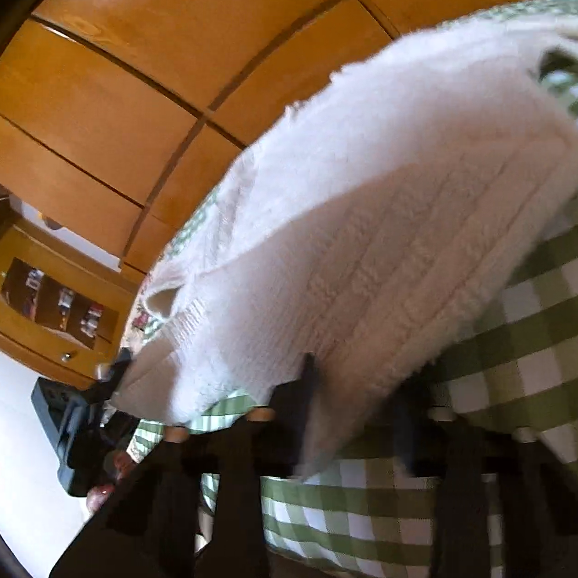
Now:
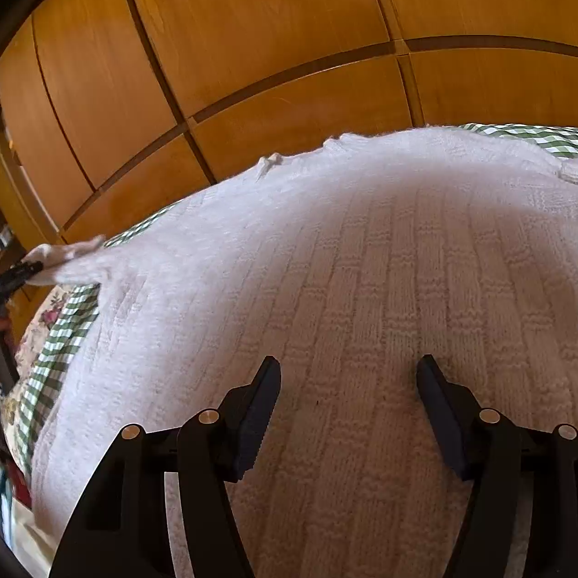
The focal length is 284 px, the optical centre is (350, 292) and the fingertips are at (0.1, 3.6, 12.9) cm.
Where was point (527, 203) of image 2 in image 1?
[482, 60]
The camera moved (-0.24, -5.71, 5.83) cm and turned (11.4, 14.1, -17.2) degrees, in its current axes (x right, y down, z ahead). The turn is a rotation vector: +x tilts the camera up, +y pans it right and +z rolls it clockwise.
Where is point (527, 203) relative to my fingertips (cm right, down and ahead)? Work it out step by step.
Match in image 1: (482, 60)
Lens distortion: too large to triangulate
Estimated depth ~ 15.1 cm
Right of the camera ~ 11.6 cm
Down from the camera ~ -5.8 cm
From the fingertips = (right, down, depth) - fingertips = (11.6, -5.8, 15.1) - (0.1, 3.6, 12.9) = (11.5, -9.4, 2.2) cm
Is that point where the fingertips would close? no
